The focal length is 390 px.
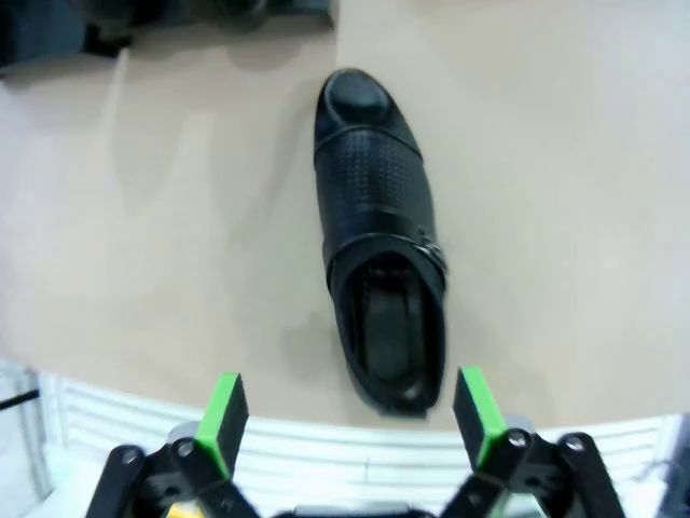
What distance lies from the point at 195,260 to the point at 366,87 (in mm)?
203

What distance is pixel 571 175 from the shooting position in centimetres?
31.3

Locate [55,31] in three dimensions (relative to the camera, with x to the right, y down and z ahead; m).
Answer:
(-0.285, -0.232, 0.255)

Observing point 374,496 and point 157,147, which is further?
point 374,496

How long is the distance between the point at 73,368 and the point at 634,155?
623 millimetres

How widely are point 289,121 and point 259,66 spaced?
0.065m

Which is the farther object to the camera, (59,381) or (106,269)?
(59,381)

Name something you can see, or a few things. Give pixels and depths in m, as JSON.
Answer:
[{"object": "tan table", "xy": [561, 162], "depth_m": 0.313}, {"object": "black shoe", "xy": [377, 292], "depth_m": 0.241}]

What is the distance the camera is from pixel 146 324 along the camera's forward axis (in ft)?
1.077

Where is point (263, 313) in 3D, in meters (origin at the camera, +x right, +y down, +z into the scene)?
(-0.069, 0.039, 0.324)

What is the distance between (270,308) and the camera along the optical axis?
1.063 feet

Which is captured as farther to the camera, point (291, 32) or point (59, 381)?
point (59, 381)

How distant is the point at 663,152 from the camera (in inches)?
12.14

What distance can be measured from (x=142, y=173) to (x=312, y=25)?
0.691 ft

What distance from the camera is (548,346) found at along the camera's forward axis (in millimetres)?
316

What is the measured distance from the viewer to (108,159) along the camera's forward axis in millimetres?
326

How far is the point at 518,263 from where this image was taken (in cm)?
31.6

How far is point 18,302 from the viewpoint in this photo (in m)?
0.334
